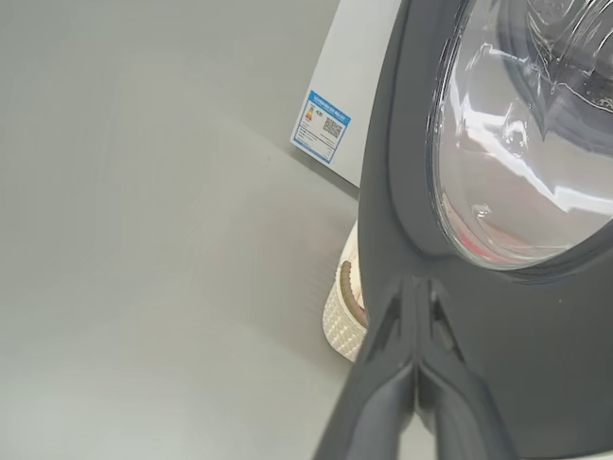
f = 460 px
### What distance separates the spot at pixel (106, 343) from the camera?
A. 459 mm B. 252 mm C. 138 mm D. 76 mm
A

### Hey, which is nearer the camera, the spot at pixel (162, 153) or the spot at pixel (8, 251)?
A. the spot at pixel (162, 153) B. the spot at pixel (8, 251)
B

### Estimate depth: the spot at pixel (55, 29).
A. 947 mm B. 360 mm C. 584 mm D. 222 mm
C

### Depth to the spot at pixel (110, 281), please.
A. 484 mm B. 120 mm C. 241 mm
A

### What's the range from the camera to the spot at pixel (78, 251)?
A. 262 mm B. 487 mm C. 1685 mm D. 906 mm
B

